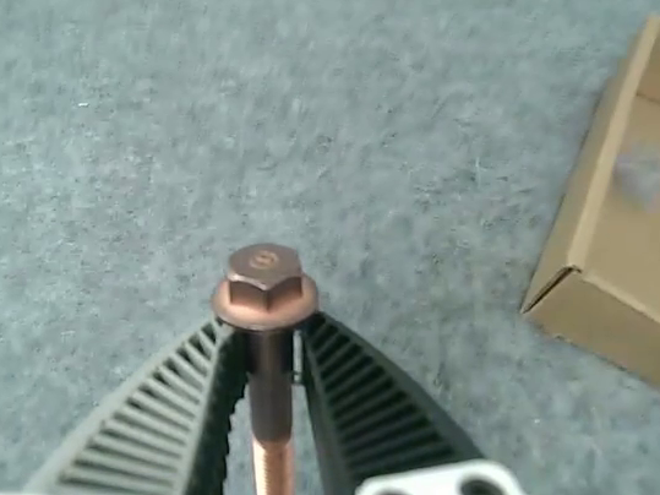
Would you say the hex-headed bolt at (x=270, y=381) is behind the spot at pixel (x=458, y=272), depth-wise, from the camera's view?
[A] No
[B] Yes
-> A
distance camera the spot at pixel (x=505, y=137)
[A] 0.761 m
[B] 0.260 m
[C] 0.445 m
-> B
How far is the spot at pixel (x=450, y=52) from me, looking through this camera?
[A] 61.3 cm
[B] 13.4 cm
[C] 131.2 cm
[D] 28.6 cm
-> D
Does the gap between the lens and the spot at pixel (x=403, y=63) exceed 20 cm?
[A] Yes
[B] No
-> A
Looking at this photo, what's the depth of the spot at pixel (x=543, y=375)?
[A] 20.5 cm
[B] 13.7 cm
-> A
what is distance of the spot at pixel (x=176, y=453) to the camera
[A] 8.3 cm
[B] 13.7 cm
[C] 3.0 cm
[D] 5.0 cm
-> A
